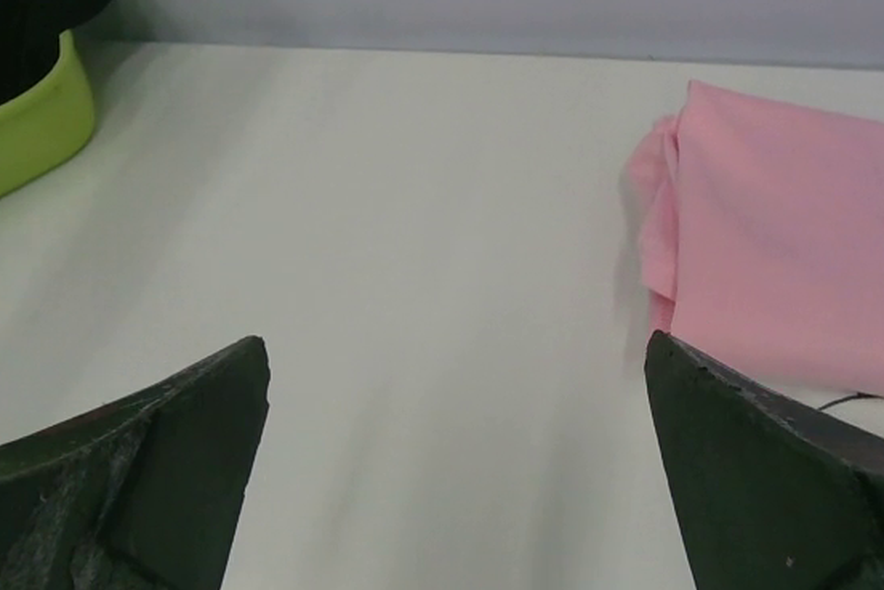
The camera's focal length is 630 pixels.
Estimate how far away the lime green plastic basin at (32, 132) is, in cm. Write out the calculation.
Real size ≈ 7.2 cm
Opposite edges: (0, 105), (55, 166)
Apparent size = √((55 − 0)² + (166 − 105)²) = 82 px
Distance = focal length × real size / apparent size = 630 × 7.2 / 82 = 55.3 cm
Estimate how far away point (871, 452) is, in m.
0.08
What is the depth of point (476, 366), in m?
0.38
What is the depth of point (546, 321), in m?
0.40
